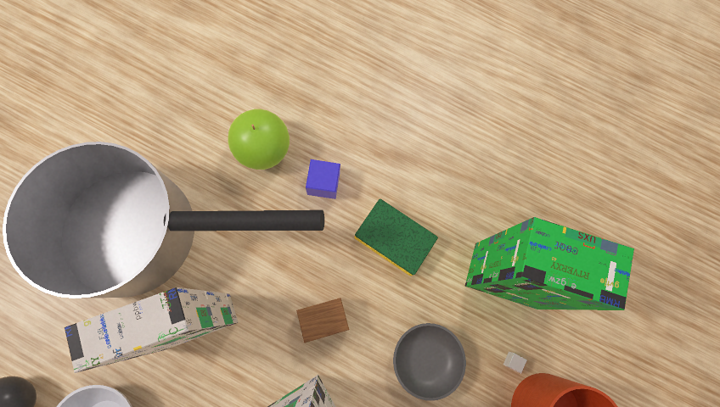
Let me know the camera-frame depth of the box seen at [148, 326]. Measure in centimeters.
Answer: 35.3
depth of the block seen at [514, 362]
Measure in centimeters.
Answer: 52.7
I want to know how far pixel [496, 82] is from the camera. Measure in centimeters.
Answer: 63.3
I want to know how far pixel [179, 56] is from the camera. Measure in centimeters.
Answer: 61.5
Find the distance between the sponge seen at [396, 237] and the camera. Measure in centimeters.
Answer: 54.5
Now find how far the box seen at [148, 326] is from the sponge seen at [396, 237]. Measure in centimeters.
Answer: 29.6
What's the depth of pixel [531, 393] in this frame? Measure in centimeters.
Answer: 49.7
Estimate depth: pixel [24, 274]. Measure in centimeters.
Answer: 44.7
